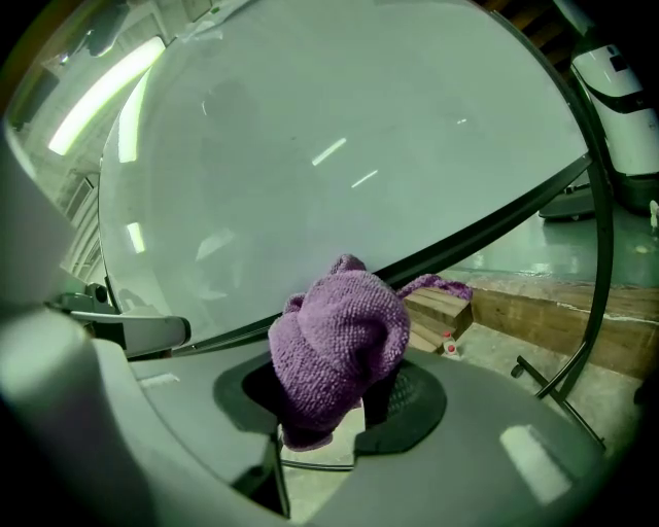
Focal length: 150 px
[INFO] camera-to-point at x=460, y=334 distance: 75.9 centimeters.
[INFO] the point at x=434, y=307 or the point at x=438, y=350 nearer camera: The point at x=438, y=350.
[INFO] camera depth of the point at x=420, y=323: 95.4 centimeters.
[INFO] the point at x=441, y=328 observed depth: 81.6 centimeters.
